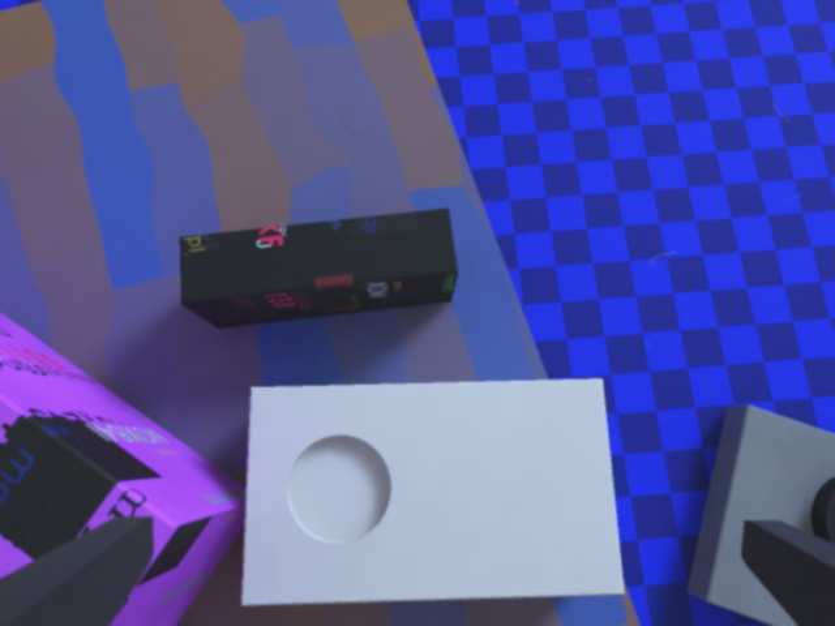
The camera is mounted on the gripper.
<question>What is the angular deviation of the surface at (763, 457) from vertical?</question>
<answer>Around 90 degrees</answer>
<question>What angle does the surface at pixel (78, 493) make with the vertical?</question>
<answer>Around 90 degrees</answer>
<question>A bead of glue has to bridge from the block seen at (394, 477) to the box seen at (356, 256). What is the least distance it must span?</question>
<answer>Around 26 millimeters</answer>
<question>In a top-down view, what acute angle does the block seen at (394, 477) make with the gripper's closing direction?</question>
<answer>Around 2 degrees</answer>
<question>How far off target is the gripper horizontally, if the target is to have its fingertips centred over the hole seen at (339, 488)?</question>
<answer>Around 28 millimeters</answer>
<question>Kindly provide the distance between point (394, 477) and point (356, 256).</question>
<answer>Around 63 millimeters</answer>
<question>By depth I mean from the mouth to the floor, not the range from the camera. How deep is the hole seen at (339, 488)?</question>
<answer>Around 4 millimeters</answer>
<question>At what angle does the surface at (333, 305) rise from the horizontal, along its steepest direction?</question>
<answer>Around 90 degrees</answer>
